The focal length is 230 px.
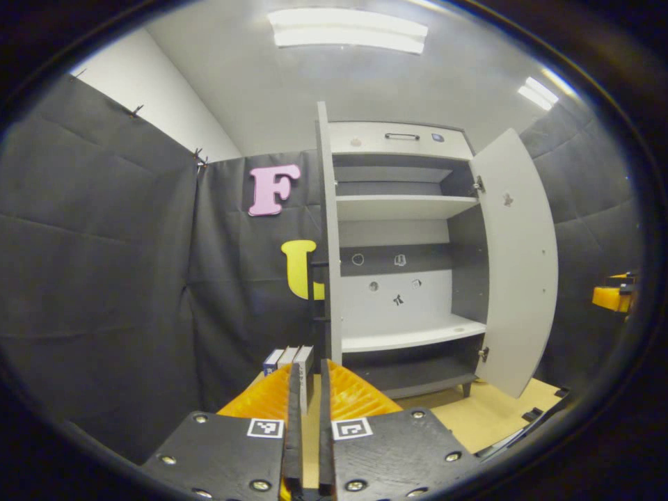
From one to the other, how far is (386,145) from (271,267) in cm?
79.7

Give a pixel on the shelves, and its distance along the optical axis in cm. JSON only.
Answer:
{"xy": [413, 339], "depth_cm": 57.7}

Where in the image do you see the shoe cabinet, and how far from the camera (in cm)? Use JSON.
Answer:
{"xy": [403, 209], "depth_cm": 68.1}

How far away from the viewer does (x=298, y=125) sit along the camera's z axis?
2.29 metres

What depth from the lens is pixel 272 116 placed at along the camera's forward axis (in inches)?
80.72

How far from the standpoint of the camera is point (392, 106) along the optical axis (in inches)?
75.94

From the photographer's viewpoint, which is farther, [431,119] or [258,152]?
[258,152]

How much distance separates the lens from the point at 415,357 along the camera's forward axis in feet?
2.54

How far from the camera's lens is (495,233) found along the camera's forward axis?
523 mm

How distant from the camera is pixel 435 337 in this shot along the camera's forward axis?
0.56 metres

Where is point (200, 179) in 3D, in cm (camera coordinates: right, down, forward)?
(-80.5, -50.2, 112.0)

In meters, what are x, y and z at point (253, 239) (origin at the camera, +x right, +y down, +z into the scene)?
(-0.404, -0.067, 1.069)

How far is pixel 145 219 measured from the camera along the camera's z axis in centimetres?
70.2

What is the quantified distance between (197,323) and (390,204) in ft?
3.65

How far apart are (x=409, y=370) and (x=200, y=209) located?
1336mm

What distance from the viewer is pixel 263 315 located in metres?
1.02

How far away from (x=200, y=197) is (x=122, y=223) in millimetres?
568

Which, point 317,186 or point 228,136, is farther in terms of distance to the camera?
point 228,136

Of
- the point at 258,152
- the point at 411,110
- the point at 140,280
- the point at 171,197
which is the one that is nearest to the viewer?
the point at 140,280
